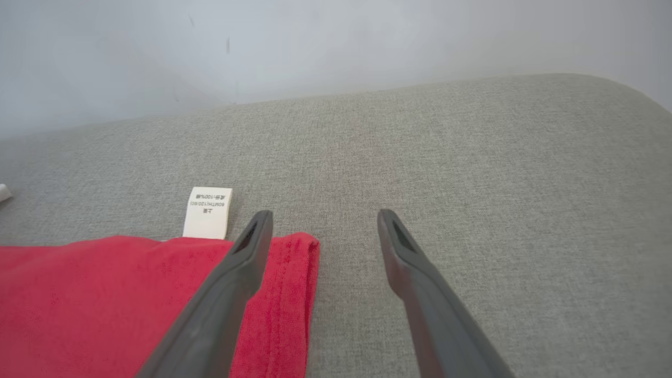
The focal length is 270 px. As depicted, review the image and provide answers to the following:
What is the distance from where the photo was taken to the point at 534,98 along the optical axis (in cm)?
21.5

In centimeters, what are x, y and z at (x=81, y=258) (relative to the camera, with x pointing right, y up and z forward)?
(-14.8, -4.0, 14.6)

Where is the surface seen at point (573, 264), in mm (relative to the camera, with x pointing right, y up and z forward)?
(117, -37, 129)

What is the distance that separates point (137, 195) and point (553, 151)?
0.29 metres

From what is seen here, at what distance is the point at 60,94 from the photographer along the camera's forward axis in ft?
1.29

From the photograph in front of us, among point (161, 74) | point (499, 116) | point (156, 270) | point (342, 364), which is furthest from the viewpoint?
point (161, 74)

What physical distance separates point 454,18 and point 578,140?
0.699 ft

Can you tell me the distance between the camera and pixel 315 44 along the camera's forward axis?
33.5 centimetres

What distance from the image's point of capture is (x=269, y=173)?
18.7 cm

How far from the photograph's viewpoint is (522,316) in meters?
0.12

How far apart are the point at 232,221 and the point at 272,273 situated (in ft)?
0.17

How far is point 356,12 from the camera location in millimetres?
306

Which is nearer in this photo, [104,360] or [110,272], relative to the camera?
[104,360]

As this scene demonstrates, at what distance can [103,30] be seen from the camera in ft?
1.05

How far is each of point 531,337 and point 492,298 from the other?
20mm

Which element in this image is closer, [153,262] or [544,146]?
[153,262]

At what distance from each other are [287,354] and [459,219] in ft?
0.36

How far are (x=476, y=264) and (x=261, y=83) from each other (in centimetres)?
36.1

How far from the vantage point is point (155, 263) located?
0.14 m

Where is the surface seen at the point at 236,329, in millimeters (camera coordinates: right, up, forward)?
(-26, -37, 69)

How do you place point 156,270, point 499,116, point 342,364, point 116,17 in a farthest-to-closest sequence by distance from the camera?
point 116,17 > point 499,116 > point 156,270 > point 342,364

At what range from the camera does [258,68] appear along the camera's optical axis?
0.36m
